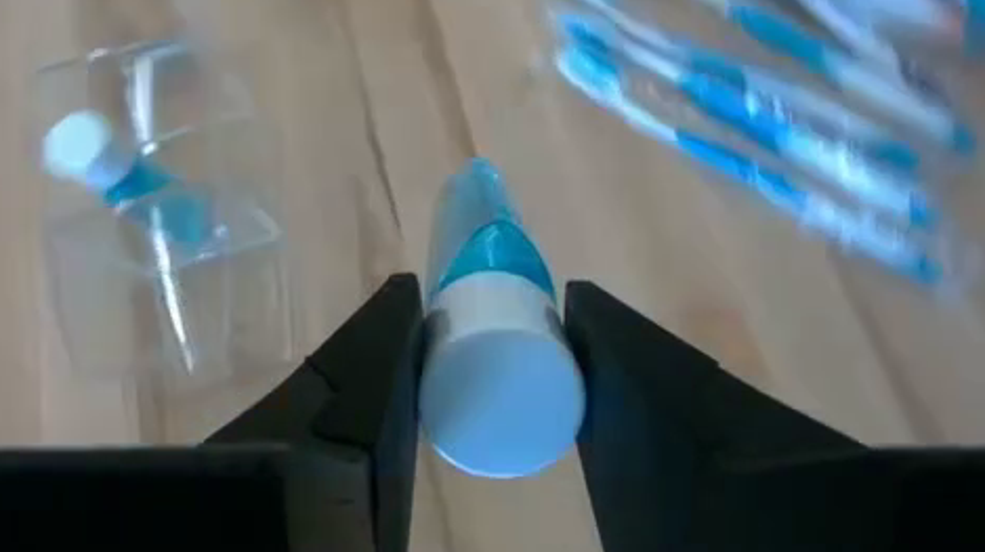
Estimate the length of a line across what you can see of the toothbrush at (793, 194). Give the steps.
Actual size ~ 18.4 cm
Opposite edges: (559, 60), (940, 278)
Size in the image = sqrt((940 - 559)**2 + (278 - 60)**2) = 439 px
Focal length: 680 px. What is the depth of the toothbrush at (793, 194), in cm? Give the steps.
Depth = focal length * actual size / size in the image = 680 * 18.4 / 439 = 28.5 cm
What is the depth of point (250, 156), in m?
0.33
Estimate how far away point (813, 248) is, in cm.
28.9
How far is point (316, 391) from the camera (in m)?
0.07
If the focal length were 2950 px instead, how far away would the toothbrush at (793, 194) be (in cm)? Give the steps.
Depth = focal length * actual size / size in the image = 2950 * 18.4 / 439 = 123.6 cm
